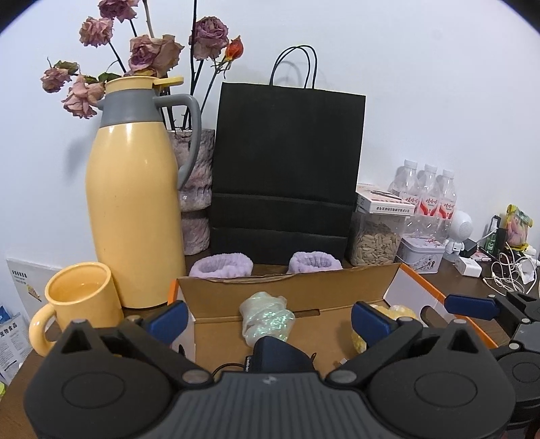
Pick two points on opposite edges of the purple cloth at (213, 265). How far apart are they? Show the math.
True size ≈ 9.1 cm
Endpoints: (191, 267), (252, 264)
Apparent size = sqrt((252 - 191)^2 + (267 - 264)^2) = 61 px
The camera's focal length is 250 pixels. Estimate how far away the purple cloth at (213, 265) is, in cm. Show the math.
Distance from the camera = focal length * true size / apparent size = 250 * 9.1 / 61 = 37.3 cm
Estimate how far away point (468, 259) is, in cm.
49.0
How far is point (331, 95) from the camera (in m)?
0.362
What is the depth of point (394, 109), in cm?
46.1
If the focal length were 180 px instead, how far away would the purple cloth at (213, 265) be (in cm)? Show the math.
Distance from the camera = focal length * true size / apparent size = 180 * 9.1 / 61 = 26.9 cm
